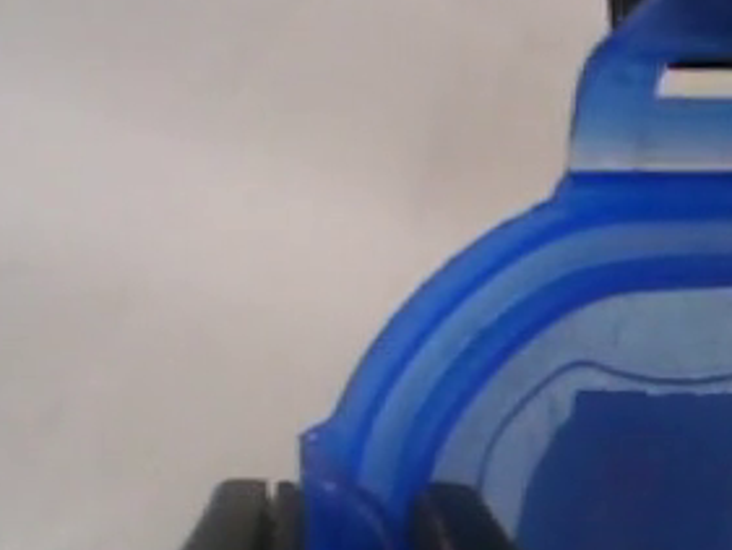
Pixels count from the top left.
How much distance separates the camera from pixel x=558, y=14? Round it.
49 cm.
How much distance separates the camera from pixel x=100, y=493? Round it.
43 cm.
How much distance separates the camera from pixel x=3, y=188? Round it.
41 cm.
